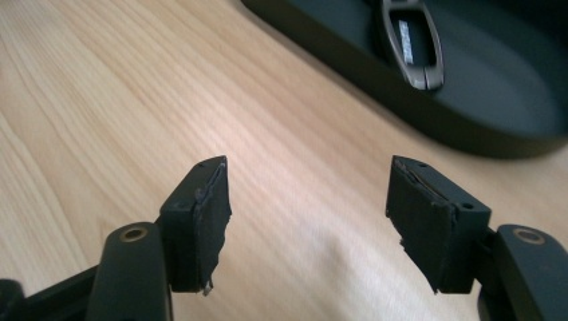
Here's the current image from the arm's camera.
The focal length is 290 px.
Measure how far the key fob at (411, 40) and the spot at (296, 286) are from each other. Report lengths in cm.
17.4 centimetres
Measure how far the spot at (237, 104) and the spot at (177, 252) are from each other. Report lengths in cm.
13.0 centimetres
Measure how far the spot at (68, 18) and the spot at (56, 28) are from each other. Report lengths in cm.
1.3 centimetres
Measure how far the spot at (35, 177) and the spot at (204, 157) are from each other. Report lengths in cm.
9.3 centimetres
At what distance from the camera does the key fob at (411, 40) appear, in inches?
7.8 inches
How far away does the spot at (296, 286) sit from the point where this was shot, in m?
0.139 metres
